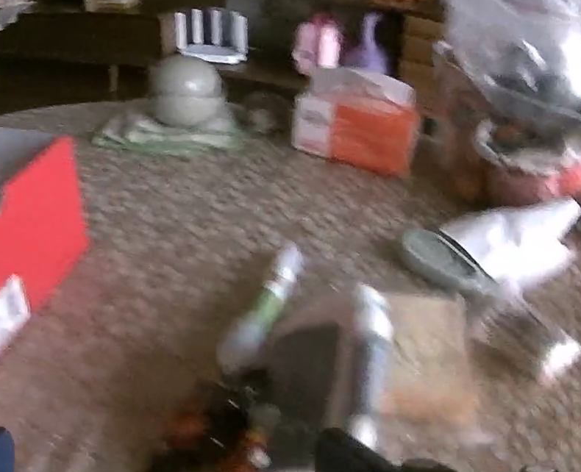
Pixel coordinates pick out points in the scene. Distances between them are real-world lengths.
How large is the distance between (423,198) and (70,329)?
372 mm

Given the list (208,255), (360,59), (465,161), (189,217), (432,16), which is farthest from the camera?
(360,59)

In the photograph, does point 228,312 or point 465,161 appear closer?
point 228,312

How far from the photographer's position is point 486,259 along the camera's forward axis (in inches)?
18.51

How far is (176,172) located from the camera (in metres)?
0.56

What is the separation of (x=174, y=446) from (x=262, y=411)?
53 millimetres

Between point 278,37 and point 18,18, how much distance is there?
1.07 m

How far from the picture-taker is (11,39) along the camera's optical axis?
6.654ft

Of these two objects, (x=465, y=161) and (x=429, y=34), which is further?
(x=429, y=34)

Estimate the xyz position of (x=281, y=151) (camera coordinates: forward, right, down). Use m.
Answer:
(0.620, -0.009, -0.095)

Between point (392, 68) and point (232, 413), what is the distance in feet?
5.27

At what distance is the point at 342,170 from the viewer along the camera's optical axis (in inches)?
23.52

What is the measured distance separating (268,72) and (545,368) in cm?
167.6

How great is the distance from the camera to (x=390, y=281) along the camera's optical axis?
44.6 centimetres

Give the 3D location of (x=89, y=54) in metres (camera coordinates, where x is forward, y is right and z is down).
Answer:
(1.984, -0.755, -0.737)

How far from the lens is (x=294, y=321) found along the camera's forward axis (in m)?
0.32

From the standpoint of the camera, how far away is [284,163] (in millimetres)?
595

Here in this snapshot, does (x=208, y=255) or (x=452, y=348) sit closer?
(x=452, y=348)

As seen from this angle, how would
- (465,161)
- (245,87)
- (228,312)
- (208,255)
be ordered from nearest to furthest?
(228,312), (208,255), (465,161), (245,87)

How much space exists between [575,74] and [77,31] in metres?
1.95

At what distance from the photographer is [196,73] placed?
1.988 feet

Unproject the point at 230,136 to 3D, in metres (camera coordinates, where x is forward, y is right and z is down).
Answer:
(0.629, -0.067, -0.116)

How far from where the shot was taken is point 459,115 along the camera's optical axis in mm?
554
